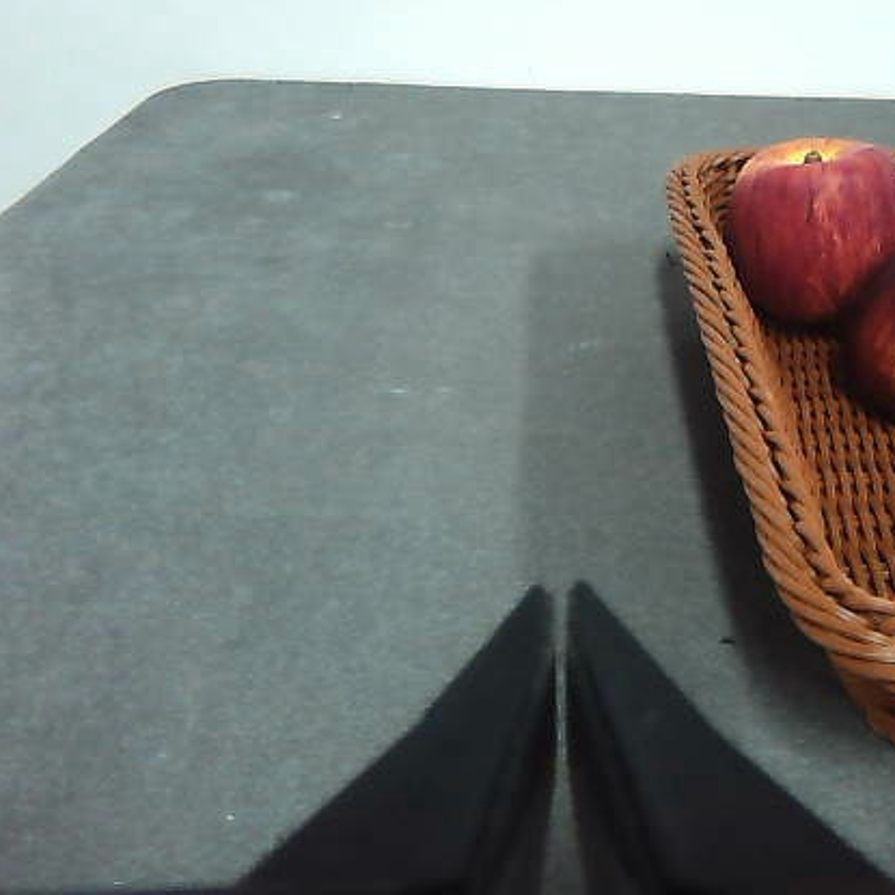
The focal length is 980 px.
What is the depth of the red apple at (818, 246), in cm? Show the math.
Physical size ≈ 7.1 cm
Endpoints: (818, 139), (818, 320)
Size in the image = 320 − 139 = 181 px
Distance = focal length × physical size ÷ size in the image = 980 × 7.1 ÷ 181 = 38.4 cm
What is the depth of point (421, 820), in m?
0.07
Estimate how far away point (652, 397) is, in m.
0.37
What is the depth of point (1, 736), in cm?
23.7
